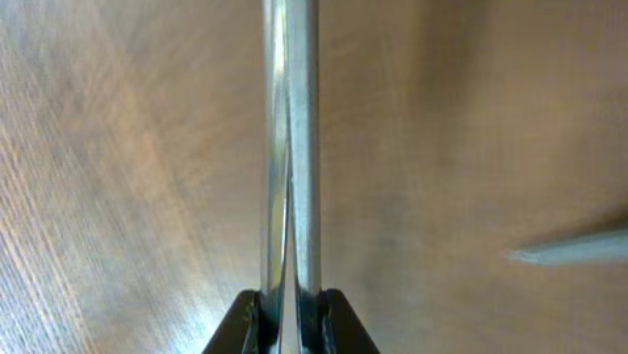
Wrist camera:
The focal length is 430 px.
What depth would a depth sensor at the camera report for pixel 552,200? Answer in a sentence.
Pixel 552,200 appears at a camera distance of 131 mm.
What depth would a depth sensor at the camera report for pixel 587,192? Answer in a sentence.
Pixel 587,192 appears at a camera distance of 131 mm.
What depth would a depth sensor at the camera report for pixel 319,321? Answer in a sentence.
Pixel 319,321 appears at a camera distance of 87 mm.
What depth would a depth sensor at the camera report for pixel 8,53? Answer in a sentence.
Pixel 8,53 appears at a camera distance of 109 mm.
